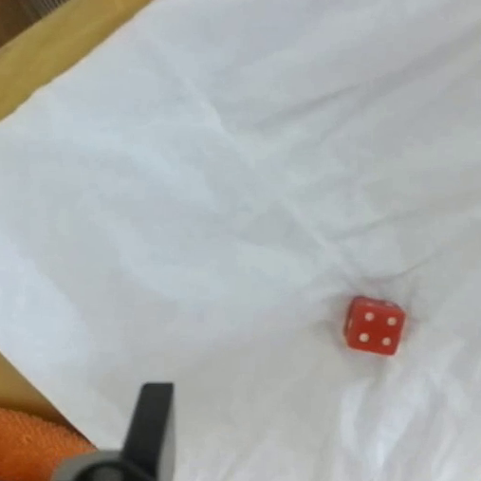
Question: For a two-finger grasp, how wide is the red block @ <374, 316>?
Answer: 1.8 cm

Question: How far from the camera would you say the red block @ <374, 316> is?
Answer: 22.1 cm

